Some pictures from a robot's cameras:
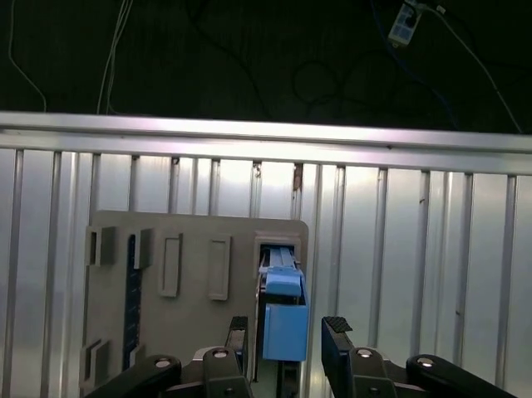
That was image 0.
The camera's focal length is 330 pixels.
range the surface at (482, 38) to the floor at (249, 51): 79.6 cm
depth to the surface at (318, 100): 113.0 cm
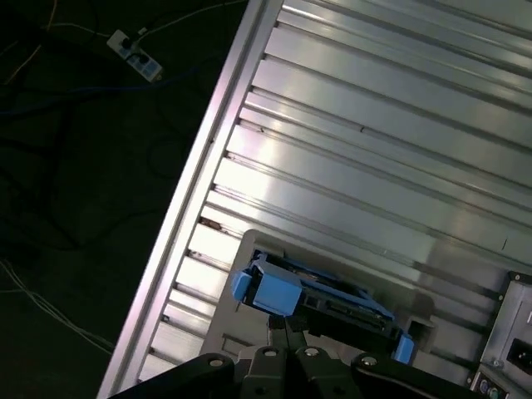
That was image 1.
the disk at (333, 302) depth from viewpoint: 21.1 cm
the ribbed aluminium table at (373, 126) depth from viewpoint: 36.4 cm
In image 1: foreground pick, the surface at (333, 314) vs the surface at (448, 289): the surface at (333, 314)
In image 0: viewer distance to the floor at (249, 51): 114.4 cm
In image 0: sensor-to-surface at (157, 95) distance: 115.7 cm
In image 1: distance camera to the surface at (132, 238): 121.6 cm
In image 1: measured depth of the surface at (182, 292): 37.3 cm
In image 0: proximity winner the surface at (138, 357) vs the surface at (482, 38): the surface at (138, 357)
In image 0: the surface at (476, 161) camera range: 30.5 cm
